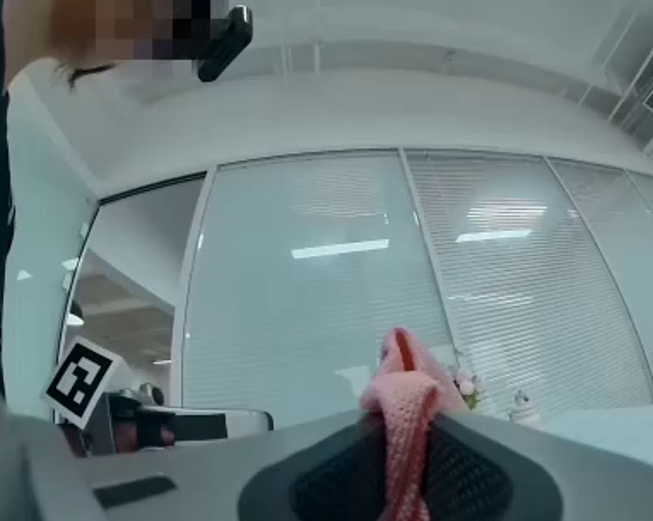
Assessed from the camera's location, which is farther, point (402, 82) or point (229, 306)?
point (402, 82)

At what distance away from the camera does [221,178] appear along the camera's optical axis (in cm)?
146.6

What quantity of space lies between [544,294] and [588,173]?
138.5cm

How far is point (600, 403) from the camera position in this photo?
0.610m

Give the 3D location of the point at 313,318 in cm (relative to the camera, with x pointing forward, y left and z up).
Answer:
(101.7, 5.5, -22.6)

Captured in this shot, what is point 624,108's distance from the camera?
4.811 feet

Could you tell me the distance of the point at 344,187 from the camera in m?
1.337

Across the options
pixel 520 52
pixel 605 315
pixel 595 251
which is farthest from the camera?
pixel 520 52

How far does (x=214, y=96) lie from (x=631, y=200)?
3543 mm

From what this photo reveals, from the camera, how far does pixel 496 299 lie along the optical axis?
0.942 meters

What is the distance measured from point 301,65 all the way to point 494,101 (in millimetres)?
1670

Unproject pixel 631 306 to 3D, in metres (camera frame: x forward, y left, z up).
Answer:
(0.765, -1.654, -0.242)

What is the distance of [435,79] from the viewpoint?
190.1 cm

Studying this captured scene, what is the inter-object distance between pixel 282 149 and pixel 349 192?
513mm

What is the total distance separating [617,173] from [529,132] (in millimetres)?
1015

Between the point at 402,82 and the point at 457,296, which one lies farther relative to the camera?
the point at 402,82

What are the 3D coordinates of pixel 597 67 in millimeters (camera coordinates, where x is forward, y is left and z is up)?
(1307, -2483, 2095)

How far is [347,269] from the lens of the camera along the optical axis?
1103 mm

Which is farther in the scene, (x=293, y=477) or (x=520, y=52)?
(x=520, y=52)

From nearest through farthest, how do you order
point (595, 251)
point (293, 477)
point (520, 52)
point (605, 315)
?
point (293, 477)
point (605, 315)
point (595, 251)
point (520, 52)

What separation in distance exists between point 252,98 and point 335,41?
77.2cm

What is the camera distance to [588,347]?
0.746 m

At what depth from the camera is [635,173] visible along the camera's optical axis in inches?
49.92
